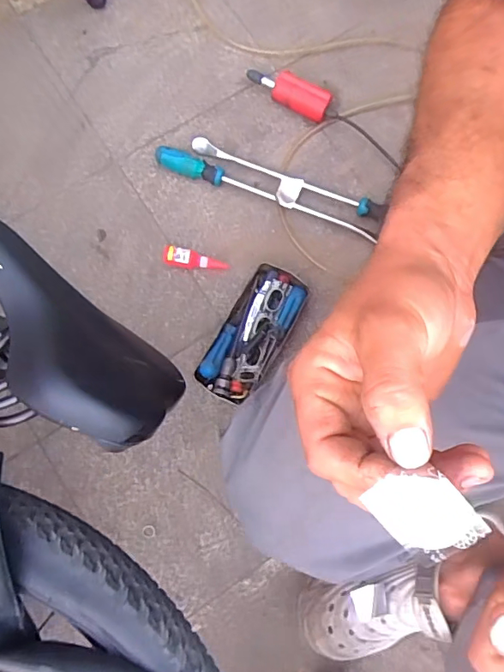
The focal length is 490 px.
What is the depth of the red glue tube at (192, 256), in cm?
70.7
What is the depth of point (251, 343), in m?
0.66
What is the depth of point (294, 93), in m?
0.73
